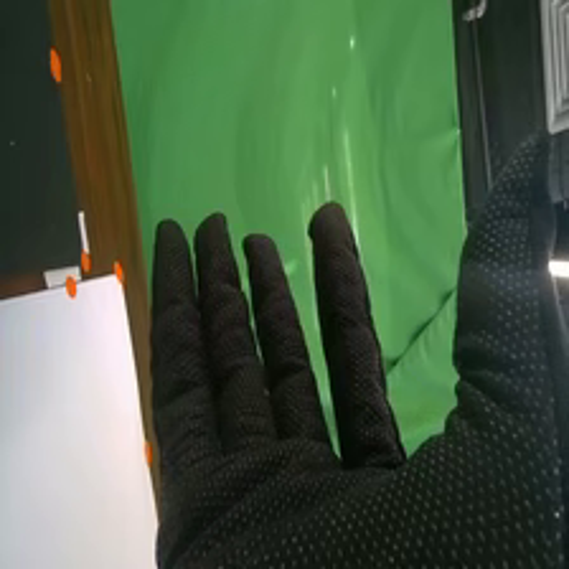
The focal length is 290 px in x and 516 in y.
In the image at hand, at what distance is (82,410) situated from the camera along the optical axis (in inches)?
10.75

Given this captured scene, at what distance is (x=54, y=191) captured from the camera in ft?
0.895

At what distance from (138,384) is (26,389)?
0.504 feet

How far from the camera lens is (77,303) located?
284 millimetres

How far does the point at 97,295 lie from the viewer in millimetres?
315

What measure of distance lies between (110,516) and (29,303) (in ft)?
0.463

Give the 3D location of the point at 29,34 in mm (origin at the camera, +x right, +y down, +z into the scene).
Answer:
(-242, -131, 268)

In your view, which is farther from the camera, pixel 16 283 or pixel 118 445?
pixel 118 445

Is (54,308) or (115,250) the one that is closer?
(54,308)

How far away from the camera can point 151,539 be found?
35.3 centimetres

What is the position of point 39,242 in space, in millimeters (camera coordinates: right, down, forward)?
(-217, -20, 249)

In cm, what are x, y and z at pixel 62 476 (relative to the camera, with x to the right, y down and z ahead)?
(-19.1, 9.3, 24.2)

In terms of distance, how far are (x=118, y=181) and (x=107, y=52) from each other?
0.358 feet

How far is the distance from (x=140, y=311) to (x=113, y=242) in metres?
0.070

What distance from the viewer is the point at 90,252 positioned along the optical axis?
311 millimetres

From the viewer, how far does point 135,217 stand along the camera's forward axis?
0.423 m

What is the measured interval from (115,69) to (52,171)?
7.14 inches

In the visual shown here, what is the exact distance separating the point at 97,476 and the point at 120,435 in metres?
0.043

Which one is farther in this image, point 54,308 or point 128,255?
point 128,255

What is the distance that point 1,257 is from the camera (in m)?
0.215

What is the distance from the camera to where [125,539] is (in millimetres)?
308
